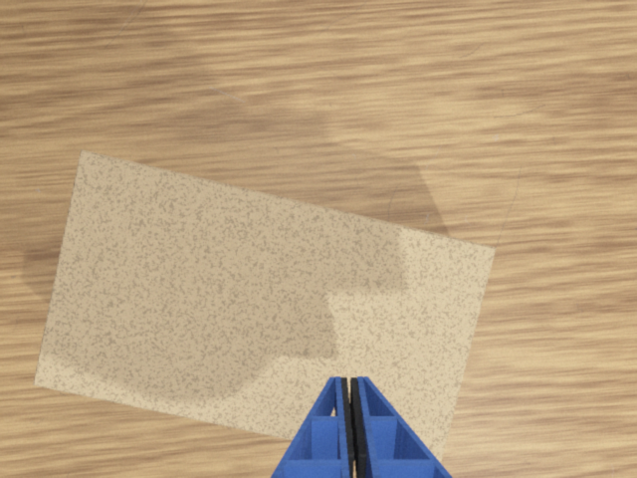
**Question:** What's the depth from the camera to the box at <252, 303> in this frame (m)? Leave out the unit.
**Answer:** 0.15

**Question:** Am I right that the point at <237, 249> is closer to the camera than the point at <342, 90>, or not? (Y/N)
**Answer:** Y

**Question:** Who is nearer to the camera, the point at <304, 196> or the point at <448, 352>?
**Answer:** point at <448, 352>

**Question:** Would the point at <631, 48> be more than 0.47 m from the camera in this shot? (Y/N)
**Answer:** N

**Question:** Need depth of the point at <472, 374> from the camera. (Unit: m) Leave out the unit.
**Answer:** 0.21

